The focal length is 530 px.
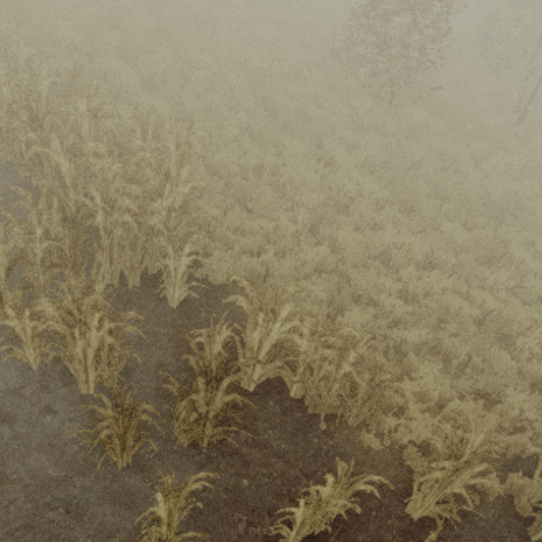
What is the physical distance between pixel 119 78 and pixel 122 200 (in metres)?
6.14

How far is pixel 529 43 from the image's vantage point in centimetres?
1953

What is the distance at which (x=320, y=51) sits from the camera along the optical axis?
53.9 ft

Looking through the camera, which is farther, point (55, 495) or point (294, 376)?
point (294, 376)

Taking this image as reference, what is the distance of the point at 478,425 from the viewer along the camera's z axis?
22.5 ft

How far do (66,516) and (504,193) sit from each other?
11.5m

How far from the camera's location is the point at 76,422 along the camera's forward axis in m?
6.32

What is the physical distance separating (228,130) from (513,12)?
496 inches

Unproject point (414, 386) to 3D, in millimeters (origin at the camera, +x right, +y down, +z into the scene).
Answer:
(2078, 1680, 7328)

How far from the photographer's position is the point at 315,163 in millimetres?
11473

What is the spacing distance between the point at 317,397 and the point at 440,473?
1.96 meters

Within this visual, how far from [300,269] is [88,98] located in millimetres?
4257

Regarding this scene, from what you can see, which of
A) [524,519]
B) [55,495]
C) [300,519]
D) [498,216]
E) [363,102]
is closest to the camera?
[300,519]

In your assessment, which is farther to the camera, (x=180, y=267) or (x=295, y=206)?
(x=295, y=206)

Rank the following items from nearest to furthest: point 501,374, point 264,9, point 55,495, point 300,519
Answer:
1. point 300,519
2. point 55,495
3. point 501,374
4. point 264,9

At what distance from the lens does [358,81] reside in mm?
15017

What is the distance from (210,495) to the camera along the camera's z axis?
5889mm

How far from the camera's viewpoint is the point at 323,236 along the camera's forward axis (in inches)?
393

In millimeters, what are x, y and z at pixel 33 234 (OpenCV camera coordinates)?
(-3029, -405, 7096)

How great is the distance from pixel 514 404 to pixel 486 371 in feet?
2.45

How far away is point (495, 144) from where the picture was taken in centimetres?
1501

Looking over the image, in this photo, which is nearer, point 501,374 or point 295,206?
point 501,374

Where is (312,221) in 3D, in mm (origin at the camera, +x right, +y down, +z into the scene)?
(808, -858, 10184)
